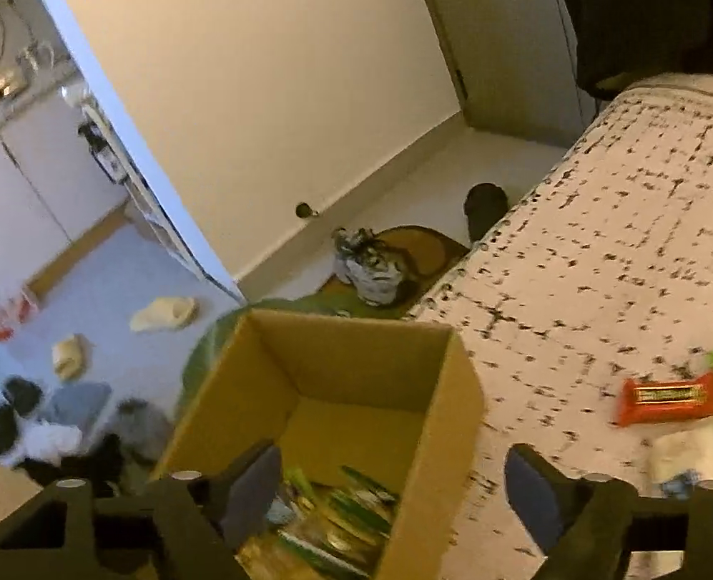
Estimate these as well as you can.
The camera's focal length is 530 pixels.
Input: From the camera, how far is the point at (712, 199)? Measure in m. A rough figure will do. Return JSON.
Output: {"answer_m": 0.38}
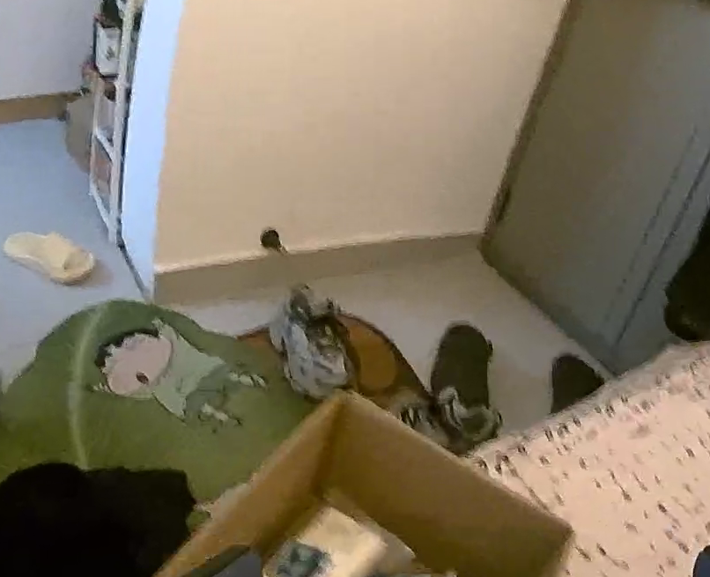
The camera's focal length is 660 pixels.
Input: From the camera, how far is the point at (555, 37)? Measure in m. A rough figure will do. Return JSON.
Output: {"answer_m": 1.47}
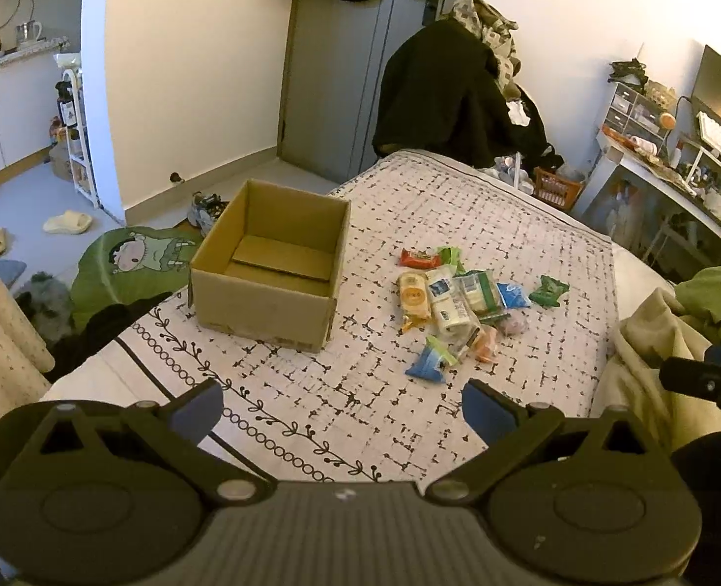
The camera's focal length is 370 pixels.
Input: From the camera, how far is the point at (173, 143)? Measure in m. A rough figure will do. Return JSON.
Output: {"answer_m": 1.20}
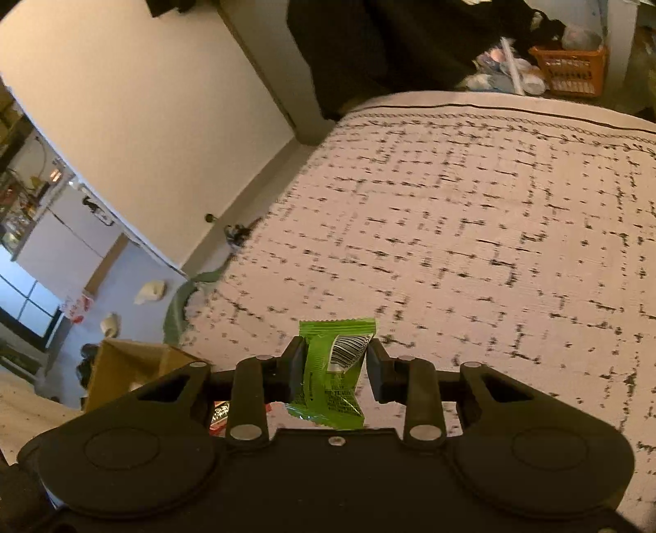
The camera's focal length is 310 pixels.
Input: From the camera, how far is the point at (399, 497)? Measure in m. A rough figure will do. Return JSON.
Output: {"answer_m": 0.04}
